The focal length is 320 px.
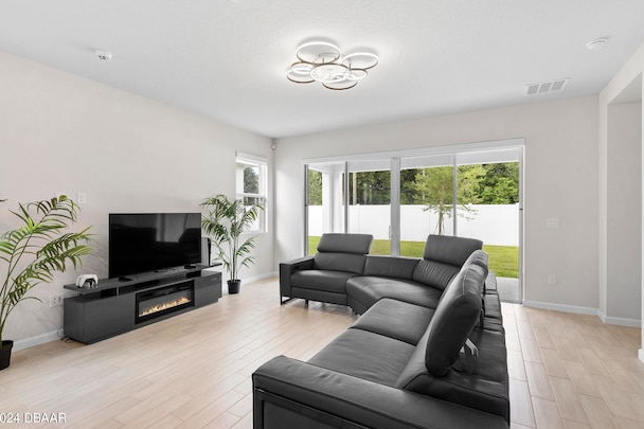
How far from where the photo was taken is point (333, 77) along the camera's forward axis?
10.1 ft

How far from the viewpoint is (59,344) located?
307 cm

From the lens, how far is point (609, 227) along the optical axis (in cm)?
363

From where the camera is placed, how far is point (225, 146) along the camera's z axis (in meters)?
5.21

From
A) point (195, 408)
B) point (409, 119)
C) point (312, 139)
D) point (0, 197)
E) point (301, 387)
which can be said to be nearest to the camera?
point (301, 387)

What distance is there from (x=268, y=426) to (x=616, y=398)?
2432 millimetres

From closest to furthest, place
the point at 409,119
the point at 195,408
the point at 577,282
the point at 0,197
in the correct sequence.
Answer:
the point at 195,408 → the point at 0,197 → the point at 577,282 → the point at 409,119

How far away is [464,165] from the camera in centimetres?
481

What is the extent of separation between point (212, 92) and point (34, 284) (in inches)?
105

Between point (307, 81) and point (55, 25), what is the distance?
2079 mm

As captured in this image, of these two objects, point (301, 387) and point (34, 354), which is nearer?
point (301, 387)

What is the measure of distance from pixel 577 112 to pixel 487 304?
3.49m

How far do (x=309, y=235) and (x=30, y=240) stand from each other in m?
4.06

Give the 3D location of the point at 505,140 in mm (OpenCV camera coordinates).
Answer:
(2528, -1020, 4397)

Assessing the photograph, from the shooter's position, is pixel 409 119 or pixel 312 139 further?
pixel 312 139

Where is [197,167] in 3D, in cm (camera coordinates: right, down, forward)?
(-185, -69, 473)

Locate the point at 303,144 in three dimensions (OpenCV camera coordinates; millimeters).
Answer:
(-351, -1328, 6044)

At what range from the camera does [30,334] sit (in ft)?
9.94

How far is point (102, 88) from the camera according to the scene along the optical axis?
11.7ft

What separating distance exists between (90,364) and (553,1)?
14.6ft

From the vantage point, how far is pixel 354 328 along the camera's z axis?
7.82 ft

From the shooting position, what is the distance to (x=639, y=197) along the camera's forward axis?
3.51m
